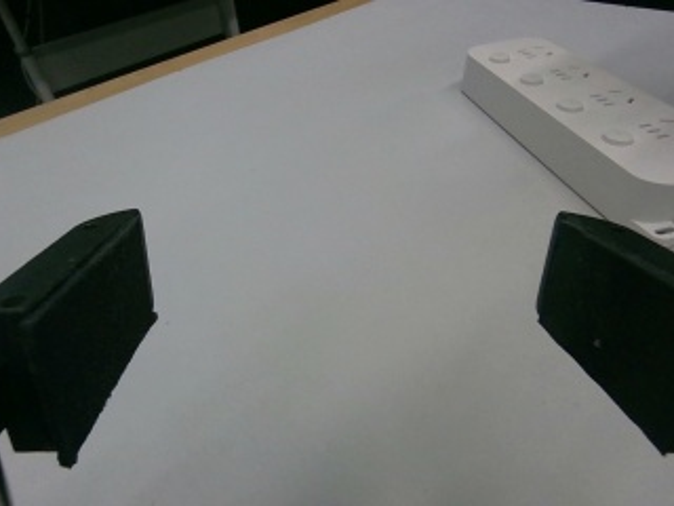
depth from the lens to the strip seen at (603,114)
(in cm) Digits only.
28.5
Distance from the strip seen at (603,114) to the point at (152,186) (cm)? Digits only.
29.9
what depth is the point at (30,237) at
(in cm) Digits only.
29.0
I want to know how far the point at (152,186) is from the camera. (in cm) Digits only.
32.2
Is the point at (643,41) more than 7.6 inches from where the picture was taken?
yes
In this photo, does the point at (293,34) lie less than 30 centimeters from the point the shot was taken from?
no
